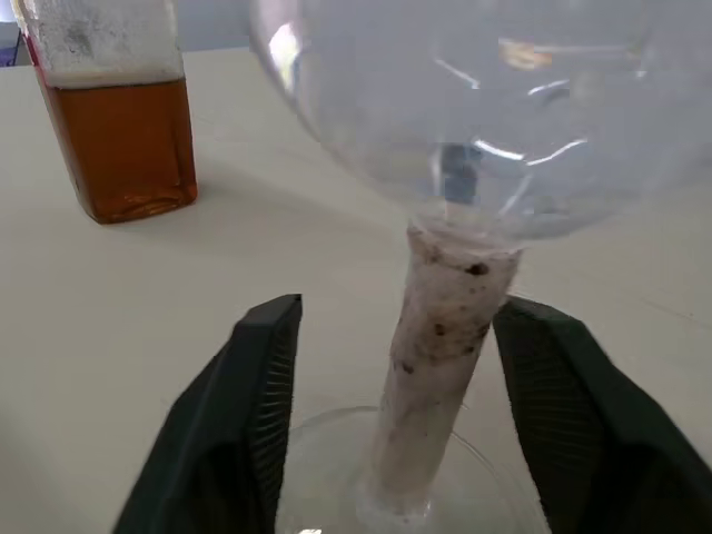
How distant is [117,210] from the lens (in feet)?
0.716

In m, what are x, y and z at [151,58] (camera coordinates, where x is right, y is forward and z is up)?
(-0.096, 0.208, 0.101)

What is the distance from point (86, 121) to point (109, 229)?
5.1 cm

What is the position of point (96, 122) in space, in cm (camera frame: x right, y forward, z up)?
(-11.8, 20.1, 6.7)

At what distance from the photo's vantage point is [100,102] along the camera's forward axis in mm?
199

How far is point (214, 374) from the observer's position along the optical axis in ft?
0.220

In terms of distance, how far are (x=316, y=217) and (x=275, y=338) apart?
6.41 inches

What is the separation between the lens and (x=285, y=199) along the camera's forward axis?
247mm

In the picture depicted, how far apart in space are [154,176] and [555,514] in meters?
0.223

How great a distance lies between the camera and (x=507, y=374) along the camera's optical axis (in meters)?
0.087

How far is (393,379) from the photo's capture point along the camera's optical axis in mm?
84

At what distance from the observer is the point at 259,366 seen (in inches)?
2.63

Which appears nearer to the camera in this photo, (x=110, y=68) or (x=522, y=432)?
(x=522, y=432)

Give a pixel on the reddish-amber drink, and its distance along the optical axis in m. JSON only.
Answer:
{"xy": [120, 142], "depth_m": 0.209}

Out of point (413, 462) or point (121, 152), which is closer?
point (413, 462)

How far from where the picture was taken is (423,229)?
0.073 metres

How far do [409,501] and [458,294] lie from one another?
5.2 cm

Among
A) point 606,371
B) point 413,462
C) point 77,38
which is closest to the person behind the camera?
point 606,371
